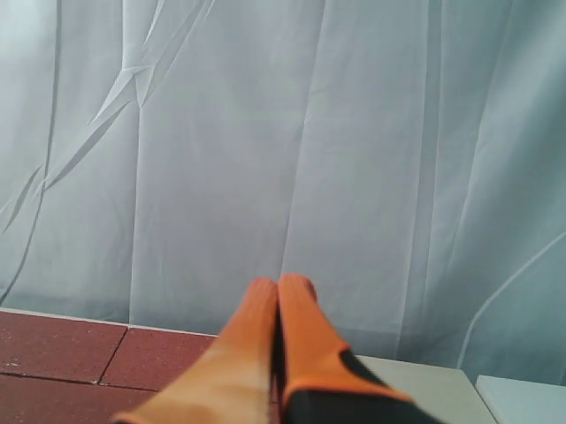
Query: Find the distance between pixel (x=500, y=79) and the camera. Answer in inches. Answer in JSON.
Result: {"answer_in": 24.9}
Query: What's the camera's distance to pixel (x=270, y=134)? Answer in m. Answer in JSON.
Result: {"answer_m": 0.659}
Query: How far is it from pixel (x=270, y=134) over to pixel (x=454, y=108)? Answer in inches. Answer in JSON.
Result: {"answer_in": 10.7}
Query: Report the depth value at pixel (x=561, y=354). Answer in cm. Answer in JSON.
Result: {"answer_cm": 74.1}
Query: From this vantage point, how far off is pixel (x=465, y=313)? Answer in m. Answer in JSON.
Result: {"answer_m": 0.728}
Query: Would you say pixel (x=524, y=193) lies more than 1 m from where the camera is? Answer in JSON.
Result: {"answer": false}
